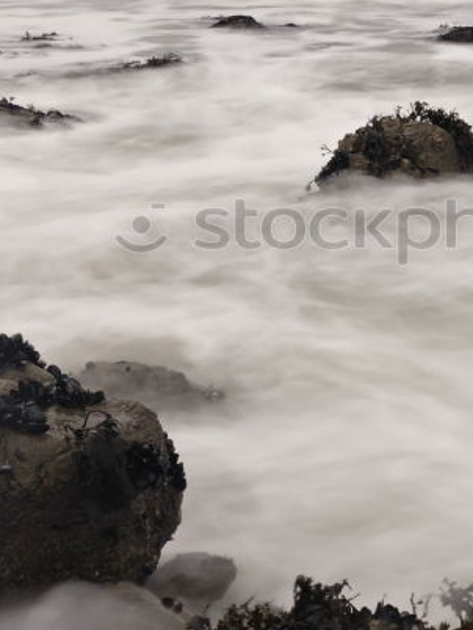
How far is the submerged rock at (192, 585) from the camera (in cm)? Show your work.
Edges: (147, 582), (234, 582)
True span ≈ 32.1 cm
Span in pixels = 234 - 147 = 87 px
Focal length ≈ 960 px
Depth = focal length × true span / span in pixels = 960 × 32.1 / 87 = 354.2 cm
